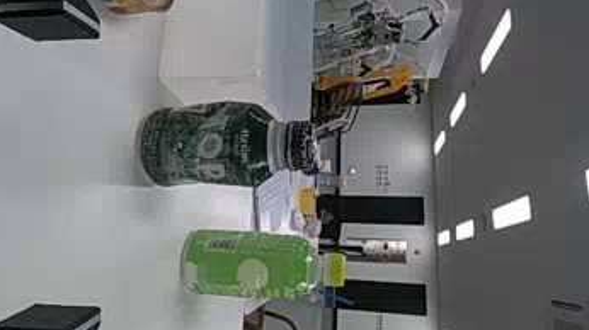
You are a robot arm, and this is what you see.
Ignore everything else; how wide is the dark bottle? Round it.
Approximately 6 cm
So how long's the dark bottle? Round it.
Approximately 14 cm
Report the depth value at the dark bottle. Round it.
Approximately 27 cm
